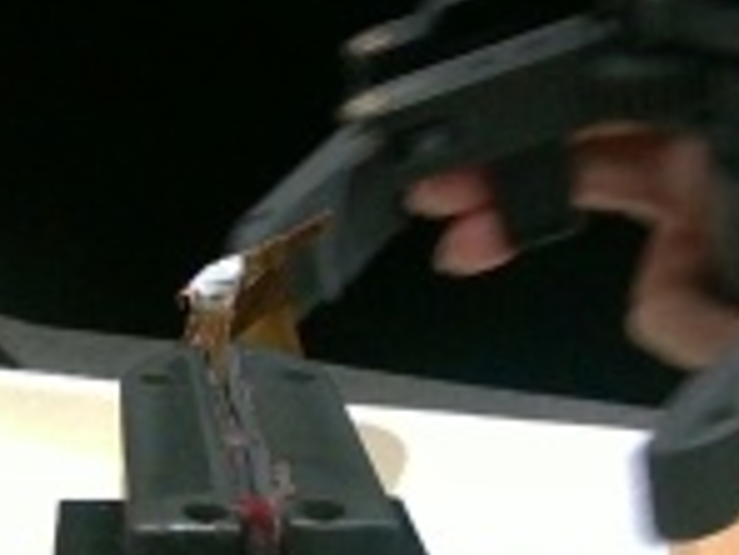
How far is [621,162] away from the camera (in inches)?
10.52

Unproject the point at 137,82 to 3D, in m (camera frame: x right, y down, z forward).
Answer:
(-0.288, -0.241, 1.348)

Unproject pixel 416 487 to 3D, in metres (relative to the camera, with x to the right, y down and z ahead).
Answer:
(0.020, 0.096, 0.508)

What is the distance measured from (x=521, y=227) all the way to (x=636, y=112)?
0.115ft

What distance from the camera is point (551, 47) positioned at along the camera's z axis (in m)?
0.229

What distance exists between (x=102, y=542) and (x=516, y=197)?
0.173 metres

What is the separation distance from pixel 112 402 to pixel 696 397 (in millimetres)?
301

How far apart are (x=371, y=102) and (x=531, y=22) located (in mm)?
40

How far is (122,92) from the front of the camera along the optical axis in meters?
1.362

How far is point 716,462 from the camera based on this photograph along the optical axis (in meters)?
0.157

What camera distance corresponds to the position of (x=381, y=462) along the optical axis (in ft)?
1.273

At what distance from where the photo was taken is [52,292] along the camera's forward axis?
156.5cm

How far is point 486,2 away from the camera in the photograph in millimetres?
244

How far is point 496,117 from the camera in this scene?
0.228 metres

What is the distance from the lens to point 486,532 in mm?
479

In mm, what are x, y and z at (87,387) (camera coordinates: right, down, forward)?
(-114, 44, 430)
